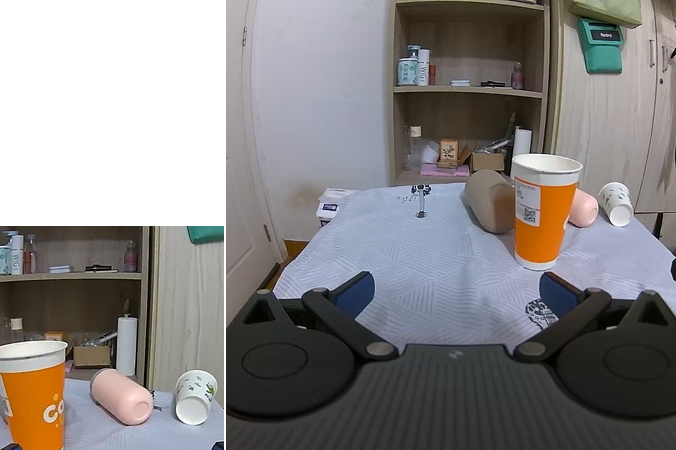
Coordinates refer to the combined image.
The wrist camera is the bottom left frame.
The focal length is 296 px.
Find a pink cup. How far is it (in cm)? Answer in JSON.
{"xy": [123, 396], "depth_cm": 42.6}
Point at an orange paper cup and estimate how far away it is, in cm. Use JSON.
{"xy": [34, 402], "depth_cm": 29.8}
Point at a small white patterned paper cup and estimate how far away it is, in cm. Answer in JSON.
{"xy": [194, 396], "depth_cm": 43.2}
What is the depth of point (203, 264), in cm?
69.5
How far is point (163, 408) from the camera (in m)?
0.498
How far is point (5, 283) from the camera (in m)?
0.935
